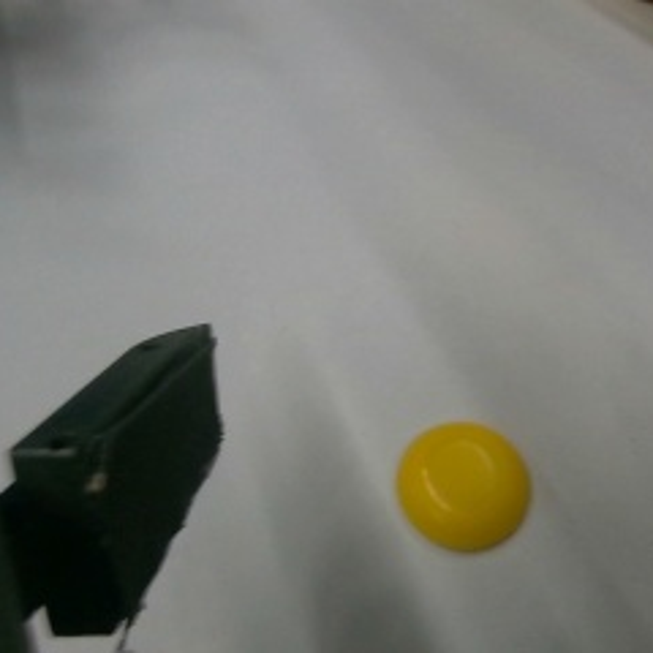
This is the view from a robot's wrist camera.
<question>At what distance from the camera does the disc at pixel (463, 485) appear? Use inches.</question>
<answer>5.0 inches, roughly.</answer>
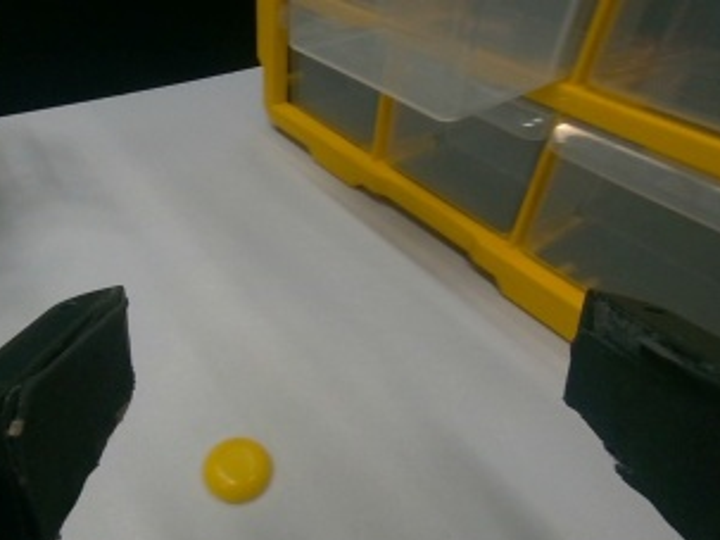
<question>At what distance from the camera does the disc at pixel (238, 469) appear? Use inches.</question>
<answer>8.4 inches, roughly.</answer>
